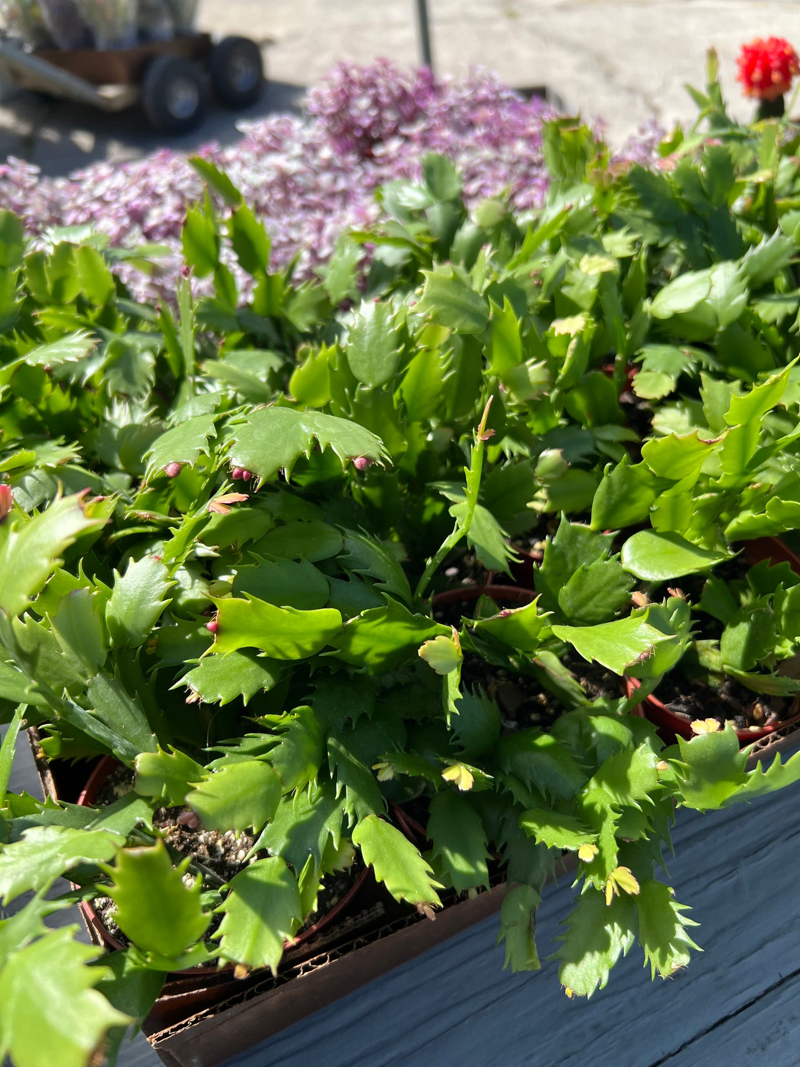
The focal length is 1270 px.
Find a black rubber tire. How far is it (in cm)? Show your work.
Location: (174, 94)
Endpoints: (170, 56), (178, 132)
Size in the image = sqrt((178 - 170)**2 + (132 - 56)**2) = 76 px
Real size ~ 25.0 cm
Distance = focal length * real size / size in the image = 1270 * 25.0 / 76 = 417.8 cm
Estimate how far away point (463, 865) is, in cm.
143.5
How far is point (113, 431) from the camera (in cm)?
165.4
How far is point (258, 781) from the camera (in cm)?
140.6
